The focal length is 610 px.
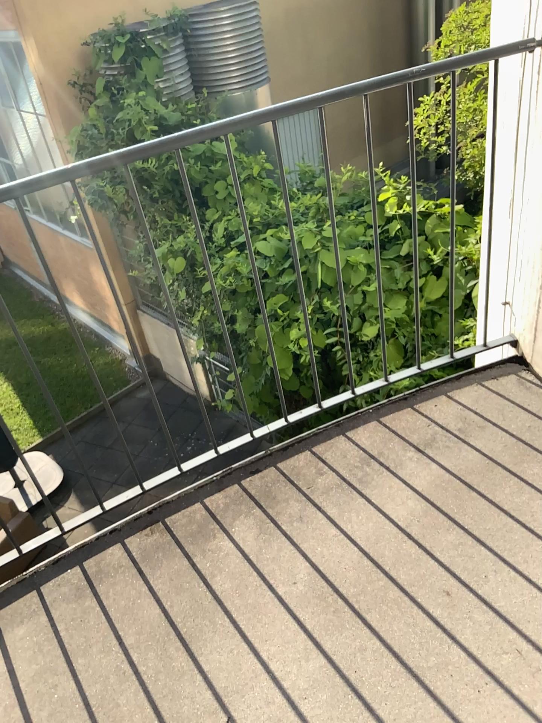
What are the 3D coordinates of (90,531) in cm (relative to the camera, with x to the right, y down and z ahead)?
(-55, 52, 183)

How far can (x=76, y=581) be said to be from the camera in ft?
5.52

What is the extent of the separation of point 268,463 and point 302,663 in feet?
2.18

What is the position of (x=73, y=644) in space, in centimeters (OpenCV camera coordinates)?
(-50, 72, 153)

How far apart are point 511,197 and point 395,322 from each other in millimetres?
2289

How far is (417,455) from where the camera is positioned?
1.87 metres

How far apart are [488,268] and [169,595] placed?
159 cm

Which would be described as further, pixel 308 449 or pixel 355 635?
pixel 308 449

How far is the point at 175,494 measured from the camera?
190 centimetres

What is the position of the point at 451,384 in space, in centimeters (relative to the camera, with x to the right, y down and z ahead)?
(62, 8, 209)

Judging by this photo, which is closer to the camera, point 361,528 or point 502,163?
point 361,528

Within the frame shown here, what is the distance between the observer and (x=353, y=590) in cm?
154

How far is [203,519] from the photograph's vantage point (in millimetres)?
1797

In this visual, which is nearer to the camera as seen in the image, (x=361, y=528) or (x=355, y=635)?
(x=355, y=635)

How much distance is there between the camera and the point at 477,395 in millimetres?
2039

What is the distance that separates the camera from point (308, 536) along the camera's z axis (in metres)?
1.69

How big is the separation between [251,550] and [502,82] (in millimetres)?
1605

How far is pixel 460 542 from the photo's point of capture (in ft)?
5.24

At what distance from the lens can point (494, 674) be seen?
1320mm

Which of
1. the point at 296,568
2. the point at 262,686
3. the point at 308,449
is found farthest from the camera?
the point at 308,449

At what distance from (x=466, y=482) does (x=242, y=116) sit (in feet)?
3.84

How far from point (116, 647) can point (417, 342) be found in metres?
3.10

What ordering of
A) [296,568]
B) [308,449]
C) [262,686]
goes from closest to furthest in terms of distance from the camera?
[262,686] → [296,568] → [308,449]
